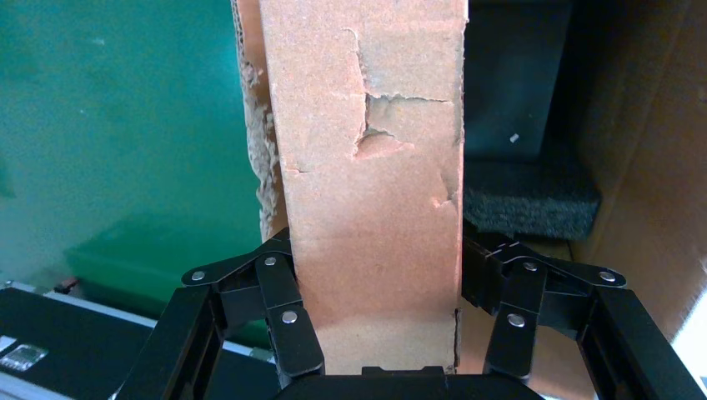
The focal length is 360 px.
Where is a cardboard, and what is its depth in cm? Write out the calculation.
Position in the image: (364, 56)
Opposite edges: (284, 186), (460, 186)
Span in the image = 460 - 284 = 176 px
Physical span ≈ 5.3 cm
Distance from the camera = focal length * physical span / span in the image = 360 * 5.3 / 176 = 10.8 cm
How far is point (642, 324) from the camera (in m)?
0.09
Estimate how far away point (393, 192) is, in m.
0.11
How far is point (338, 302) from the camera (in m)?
0.12
